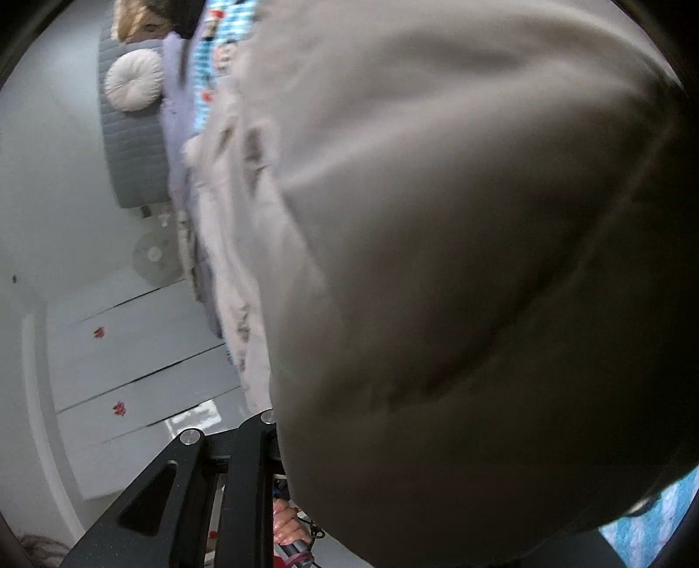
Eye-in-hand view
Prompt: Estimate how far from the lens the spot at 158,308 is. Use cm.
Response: About 198.1 centimeters.

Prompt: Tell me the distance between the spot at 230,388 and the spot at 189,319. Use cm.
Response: That's roughly 71.1 centimeters.

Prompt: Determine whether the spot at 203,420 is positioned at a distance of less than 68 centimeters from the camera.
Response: no

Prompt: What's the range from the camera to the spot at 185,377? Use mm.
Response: That's 1797 millimeters.

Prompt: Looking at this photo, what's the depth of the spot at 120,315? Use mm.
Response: About 1786 millimeters.

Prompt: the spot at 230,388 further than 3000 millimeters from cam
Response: no

